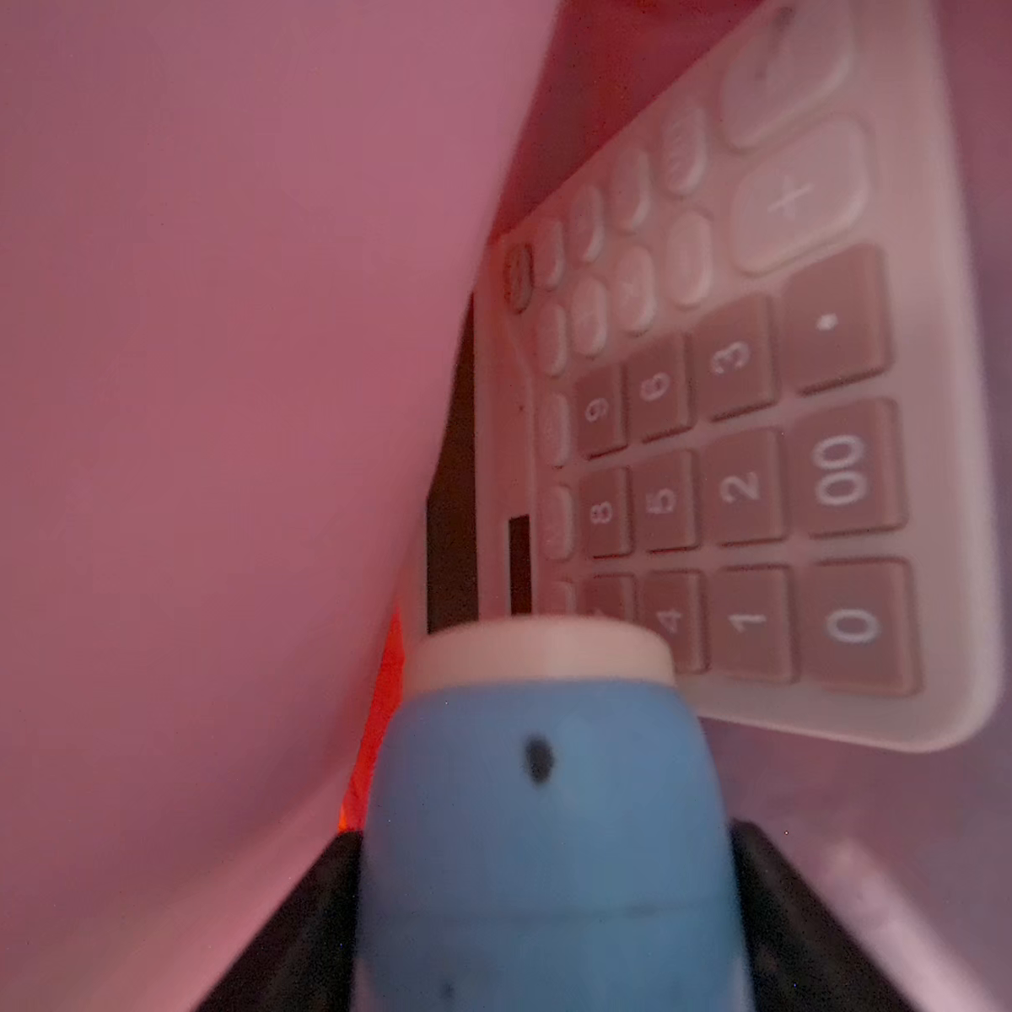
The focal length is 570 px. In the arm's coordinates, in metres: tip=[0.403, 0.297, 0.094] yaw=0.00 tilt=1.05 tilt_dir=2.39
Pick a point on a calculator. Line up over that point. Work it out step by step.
Calculator: at (749, 420)
Where the gripper would land: (653, 819)
Gap right in the picture: about 0.029 m
Gap up in the picture: about 0.068 m
Picture right, in the arm's axes = (cos(yaw), sin(yaw)) = (cos(0.00), sin(0.00)) = (1.000, 0.000)
Picture up, in the arm's axes = (-sin(yaw), cos(yaw)) = (0.000, 1.000)
Move = gap right * picture right + gap up * picture up = 0.029 * (1.000, 0.000) + 0.068 * (0.000, 1.000) = (0.029, 0.068) m
Target = tip + move = (0.403, 0.297) + (0.029, 0.068) = (0.432, 0.365) m
Length of the move = sqrt(0.029^2 + 0.068^2) = 0.074 m
Lined up already (within 0.02 m)? 0.074 >= 0.02, so no
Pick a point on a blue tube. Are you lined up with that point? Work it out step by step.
Blue tube: at (542, 753)
Where the gripper would land: (653, 819)
Gap right in the picture: about 0.022 m, after correcting for the viewing angle (in raw pixels, the point is left of the landing spot)
Gap up in the picture: about 0.020 m
Picture right, in the arm's axes = (cos(yaw), sin(yaw)) = (cos(0.00), sin(0.00)) = (1.000, 0.000)
Picture up, in the arm's axes = (-sin(yaw), cos(yaw)) = (0.000, 1.000)
Move = gap right * picture right + gap up * picture up = 0.022 * (1.000, 0.000) + 0.020 * (0.000, 1.000) = (0.022, 0.020) m
Target = tip + move = (0.403, 0.297) + (0.022, 0.020) = (0.425, 0.317) m
Length of the move = sqrt(0.022^2 + 0.020^2) = 0.030 m
Lined up (within 0.02 m)? 0.030 >= 0.02, so no
